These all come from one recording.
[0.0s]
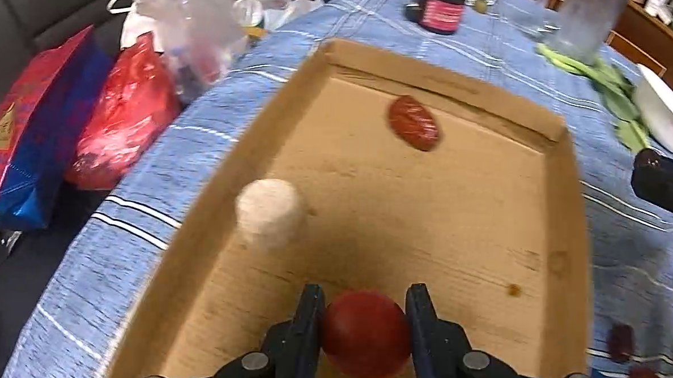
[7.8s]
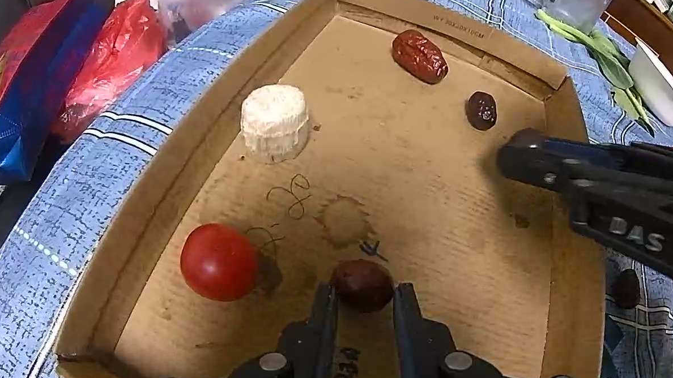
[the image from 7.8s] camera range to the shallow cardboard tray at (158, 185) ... 125 millimetres
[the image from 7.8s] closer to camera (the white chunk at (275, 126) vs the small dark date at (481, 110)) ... the white chunk
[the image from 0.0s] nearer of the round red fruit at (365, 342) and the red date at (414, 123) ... the round red fruit
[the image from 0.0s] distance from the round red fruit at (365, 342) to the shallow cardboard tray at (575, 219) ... 174 millimetres
